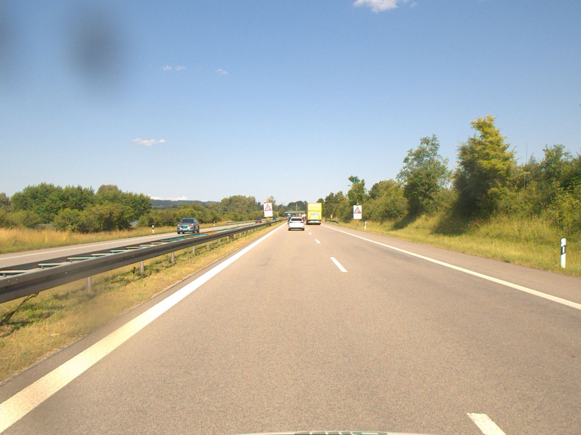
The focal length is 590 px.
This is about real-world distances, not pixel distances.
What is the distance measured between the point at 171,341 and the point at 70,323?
190 cm

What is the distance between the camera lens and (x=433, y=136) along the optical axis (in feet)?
186

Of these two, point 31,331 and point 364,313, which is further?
point 364,313

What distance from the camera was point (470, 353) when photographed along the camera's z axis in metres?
6.53

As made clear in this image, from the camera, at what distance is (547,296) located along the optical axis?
1125cm

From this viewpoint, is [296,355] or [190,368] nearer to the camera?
[190,368]

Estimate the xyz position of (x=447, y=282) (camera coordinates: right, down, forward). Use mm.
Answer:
(3683, 1452, 13669)

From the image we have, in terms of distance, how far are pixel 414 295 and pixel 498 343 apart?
4164 mm

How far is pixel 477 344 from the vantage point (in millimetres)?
7091

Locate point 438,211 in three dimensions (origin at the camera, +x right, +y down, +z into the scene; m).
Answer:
(13.30, -0.47, 52.37)

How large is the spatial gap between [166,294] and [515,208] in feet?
88.9

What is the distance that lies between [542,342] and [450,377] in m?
2.18

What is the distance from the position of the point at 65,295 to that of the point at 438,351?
759 cm

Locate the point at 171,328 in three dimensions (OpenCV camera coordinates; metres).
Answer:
(-1.62, 1.44, 8.04)

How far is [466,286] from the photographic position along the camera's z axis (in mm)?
12831

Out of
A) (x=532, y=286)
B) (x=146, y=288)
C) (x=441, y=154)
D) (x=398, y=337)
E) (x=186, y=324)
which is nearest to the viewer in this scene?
(x=398, y=337)

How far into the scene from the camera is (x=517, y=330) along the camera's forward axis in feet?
26.1

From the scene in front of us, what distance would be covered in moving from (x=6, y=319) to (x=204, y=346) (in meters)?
3.48

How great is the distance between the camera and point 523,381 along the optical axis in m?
5.46

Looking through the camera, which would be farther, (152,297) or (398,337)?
(152,297)

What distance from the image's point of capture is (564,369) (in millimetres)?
5919

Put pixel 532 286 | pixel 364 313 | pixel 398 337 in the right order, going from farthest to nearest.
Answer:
pixel 532 286 > pixel 364 313 > pixel 398 337

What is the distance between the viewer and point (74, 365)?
603cm
